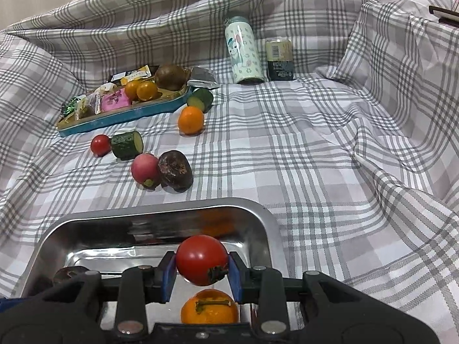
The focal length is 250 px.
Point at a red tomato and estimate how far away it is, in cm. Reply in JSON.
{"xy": [201, 259], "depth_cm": 13.0}
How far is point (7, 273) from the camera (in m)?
0.212
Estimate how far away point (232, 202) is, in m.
0.227
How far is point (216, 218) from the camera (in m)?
0.227
